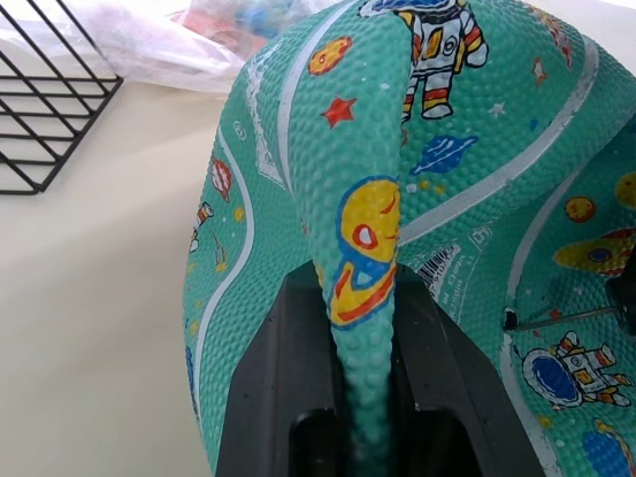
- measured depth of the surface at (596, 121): 11.8 centimetres
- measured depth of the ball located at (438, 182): 10.5 centimetres
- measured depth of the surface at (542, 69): 10.5 centimetres
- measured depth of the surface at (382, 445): 6.3 centimetres
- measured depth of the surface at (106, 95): 37.4 centimetres
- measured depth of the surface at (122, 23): 39.0 centimetres
